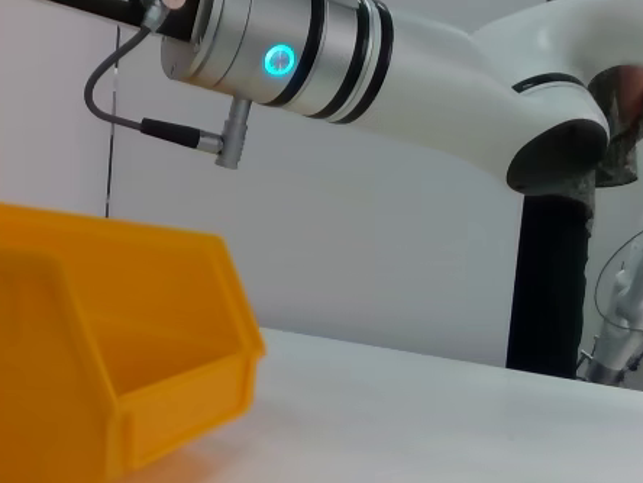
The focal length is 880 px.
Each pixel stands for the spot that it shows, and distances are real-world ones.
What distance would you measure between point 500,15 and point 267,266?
31.2cm

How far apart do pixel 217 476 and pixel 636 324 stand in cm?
168.3

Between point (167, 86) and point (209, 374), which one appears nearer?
point (209, 374)

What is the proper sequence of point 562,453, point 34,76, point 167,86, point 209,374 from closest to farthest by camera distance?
1. point 209,374
2. point 562,453
3. point 34,76
4. point 167,86

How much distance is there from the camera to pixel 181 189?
858 millimetres

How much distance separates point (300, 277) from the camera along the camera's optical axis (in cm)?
84.3

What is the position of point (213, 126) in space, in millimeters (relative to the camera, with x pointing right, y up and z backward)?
(-104, 111, -846)

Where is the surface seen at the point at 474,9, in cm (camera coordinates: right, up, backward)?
(13.5, 20.6, -79.0)

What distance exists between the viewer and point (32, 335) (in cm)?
39.5

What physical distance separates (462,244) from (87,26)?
0.399 metres

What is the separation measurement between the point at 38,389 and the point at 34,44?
0.422 m

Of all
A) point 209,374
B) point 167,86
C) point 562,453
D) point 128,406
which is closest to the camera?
point 128,406

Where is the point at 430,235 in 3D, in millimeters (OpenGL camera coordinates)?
(100, 5, -816)

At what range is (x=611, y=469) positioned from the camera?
546 mm

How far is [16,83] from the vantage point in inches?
28.17

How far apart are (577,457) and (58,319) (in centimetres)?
33.6

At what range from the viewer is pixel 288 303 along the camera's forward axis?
848 millimetres

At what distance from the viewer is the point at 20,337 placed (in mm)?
398

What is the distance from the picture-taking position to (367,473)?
0.497 metres

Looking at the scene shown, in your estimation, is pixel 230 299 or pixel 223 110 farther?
pixel 223 110

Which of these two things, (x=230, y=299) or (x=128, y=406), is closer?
(x=128, y=406)

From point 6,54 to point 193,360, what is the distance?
0.345m

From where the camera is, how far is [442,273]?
818 mm
